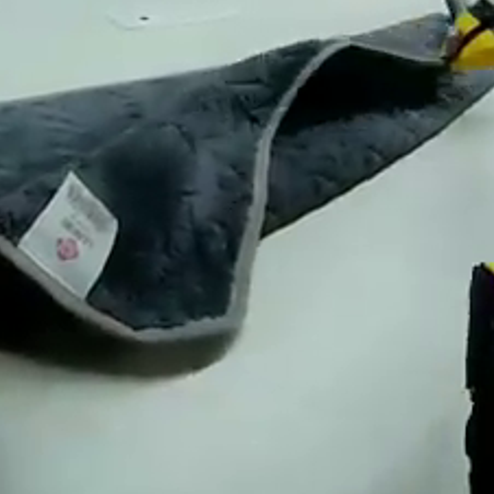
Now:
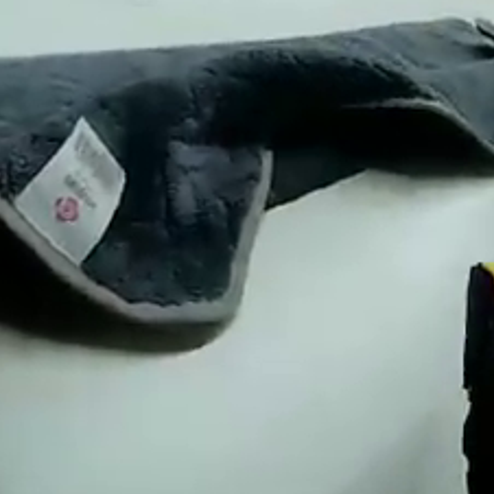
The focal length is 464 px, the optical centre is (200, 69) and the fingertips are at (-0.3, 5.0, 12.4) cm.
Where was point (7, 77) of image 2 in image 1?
[4, 123]
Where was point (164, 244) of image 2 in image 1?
[164, 271]
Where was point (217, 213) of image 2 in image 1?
[214, 236]
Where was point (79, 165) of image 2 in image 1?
[74, 209]
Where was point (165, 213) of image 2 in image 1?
[162, 240]
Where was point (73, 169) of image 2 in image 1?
[68, 213]
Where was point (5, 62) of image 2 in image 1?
[0, 107]
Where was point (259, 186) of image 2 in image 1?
[253, 207]
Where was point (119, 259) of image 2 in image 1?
[121, 289]
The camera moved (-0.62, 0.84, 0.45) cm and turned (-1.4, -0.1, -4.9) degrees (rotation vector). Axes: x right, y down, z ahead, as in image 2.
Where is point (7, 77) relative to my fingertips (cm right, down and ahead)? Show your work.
Same point in image 1: (4, 123)
Lens distortion: too large to triangulate
Estimated depth ≈ 27.5 cm
Right of the camera ≈ -12.2 cm
Down from the camera ≈ 0.5 cm
From the fingertips = (right, down, depth) − fingertips = (-12.2, 0.5, 27.5) − (-0.3, 5.0, 12.4) = (-11.9, -4.5, 15.1) cm
Between the fingers? no
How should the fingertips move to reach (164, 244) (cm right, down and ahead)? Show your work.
Same point in image 1: (164, 271)
Lens distortion: too large to triangulate
Estimated depth ≈ 17.2 cm
Right of the camera ≈ -1.4 cm
Down from the camera ≈ 6.8 cm
From the fingertips = (right, down, depth) − fingertips = (-1.4, 6.8, 17.2) − (-0.3, 5.0, 12.4) = (-1.1, 1.8, 4.8) cm
Between the fingers? no
